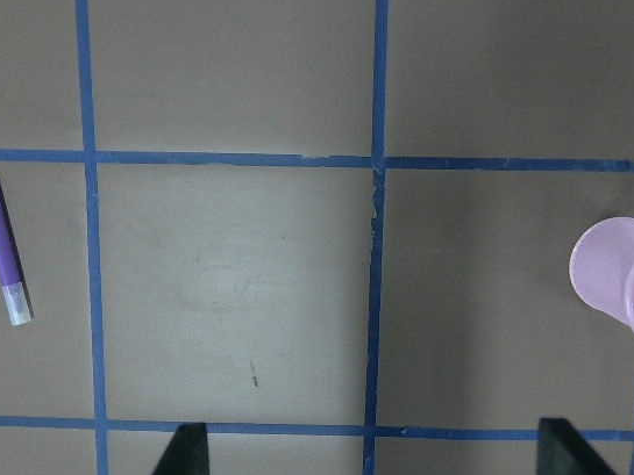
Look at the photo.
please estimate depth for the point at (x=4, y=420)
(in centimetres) 49.1 cm
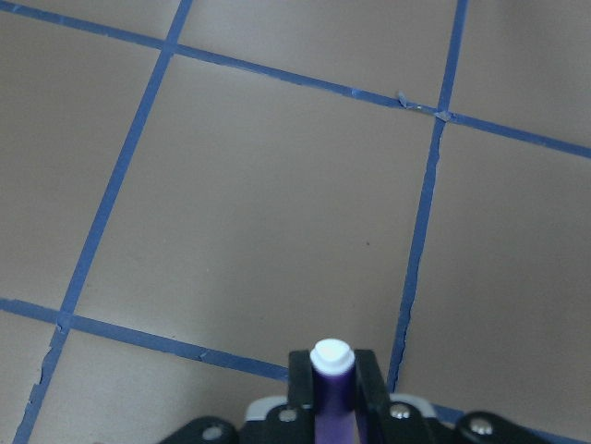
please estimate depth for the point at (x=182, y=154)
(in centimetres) 34.9 cm
